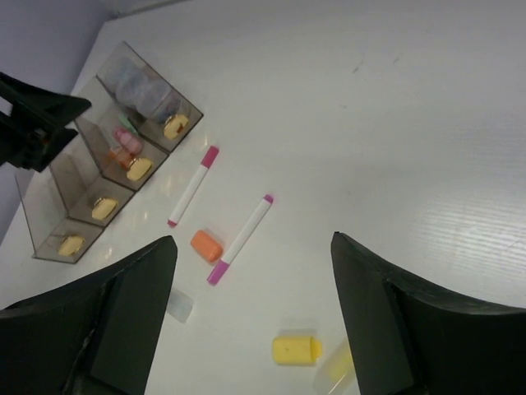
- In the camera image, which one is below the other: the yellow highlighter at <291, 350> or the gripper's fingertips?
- The yellow highlighter at <291, 350>
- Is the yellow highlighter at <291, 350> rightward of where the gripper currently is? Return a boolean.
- True
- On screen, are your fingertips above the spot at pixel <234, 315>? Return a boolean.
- True
